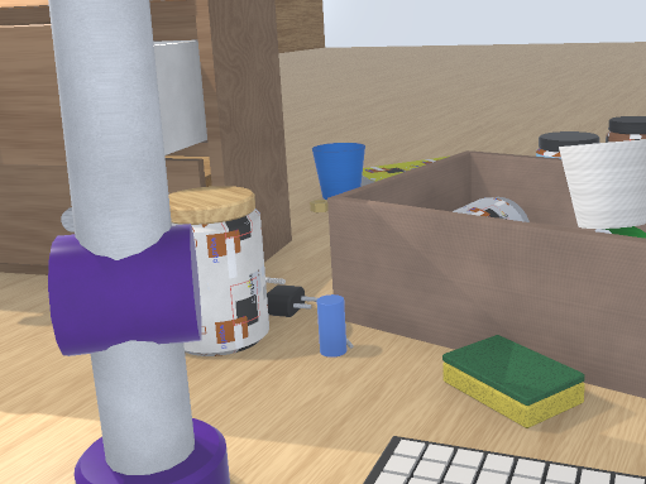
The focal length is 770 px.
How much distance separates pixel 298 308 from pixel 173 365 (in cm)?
32.8

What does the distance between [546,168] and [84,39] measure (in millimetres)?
565

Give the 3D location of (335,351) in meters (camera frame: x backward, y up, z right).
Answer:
(-0.668, -0.094, 0.011)

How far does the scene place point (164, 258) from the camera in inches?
16.75

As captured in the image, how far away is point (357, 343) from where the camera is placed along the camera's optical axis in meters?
0.694

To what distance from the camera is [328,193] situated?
1.200 meters

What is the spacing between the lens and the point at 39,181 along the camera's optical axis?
0.885m

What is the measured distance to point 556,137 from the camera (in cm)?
96.1

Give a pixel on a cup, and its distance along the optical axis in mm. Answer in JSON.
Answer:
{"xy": [339, 167], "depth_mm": 1173}

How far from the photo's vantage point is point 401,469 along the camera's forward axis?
0.474 meters

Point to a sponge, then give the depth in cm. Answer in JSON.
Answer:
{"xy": [513, 379], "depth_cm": 55.7}

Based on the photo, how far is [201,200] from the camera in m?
0.673

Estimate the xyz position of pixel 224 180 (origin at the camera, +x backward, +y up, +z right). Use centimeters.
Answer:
(-82.2, 6.6, -10.4)

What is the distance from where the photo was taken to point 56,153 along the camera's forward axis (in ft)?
2.356

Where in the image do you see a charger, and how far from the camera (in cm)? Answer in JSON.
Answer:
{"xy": [287, 300], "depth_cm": 75.2}
